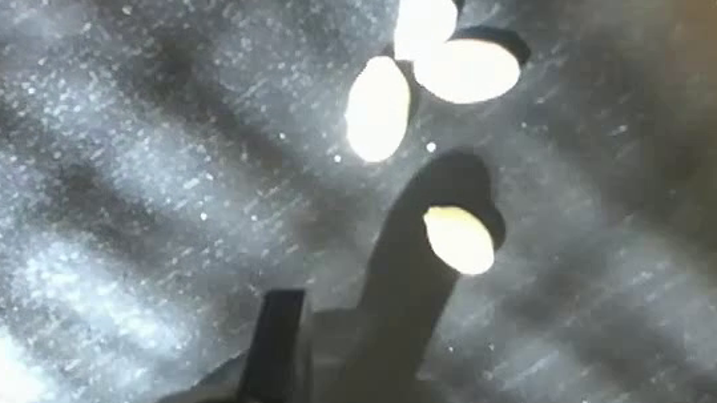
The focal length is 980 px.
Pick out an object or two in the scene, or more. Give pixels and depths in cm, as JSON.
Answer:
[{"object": "black tablecloth", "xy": [136, 225], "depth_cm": 23.2}]

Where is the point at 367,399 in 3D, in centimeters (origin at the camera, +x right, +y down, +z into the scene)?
(0.2, 5.0, 24.6)

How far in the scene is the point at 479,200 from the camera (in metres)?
0.227

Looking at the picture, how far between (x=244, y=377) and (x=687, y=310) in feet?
0.465

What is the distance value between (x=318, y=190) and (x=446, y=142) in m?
0.032

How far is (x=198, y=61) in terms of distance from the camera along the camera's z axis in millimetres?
218

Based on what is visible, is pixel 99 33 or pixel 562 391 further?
pixel 562 391

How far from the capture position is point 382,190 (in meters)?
0.227

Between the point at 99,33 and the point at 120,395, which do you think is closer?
the point at 99,33

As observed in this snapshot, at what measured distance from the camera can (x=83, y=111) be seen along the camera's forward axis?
223mm

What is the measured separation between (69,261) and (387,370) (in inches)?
3.21

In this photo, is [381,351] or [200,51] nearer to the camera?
[200,51]

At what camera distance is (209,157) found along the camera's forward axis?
8.88 inches

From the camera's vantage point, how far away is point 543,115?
0.719 ft

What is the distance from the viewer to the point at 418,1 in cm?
20.9

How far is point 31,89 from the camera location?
22.2 cm

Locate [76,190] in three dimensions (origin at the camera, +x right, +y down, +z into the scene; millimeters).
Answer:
(-65, -2, 230)
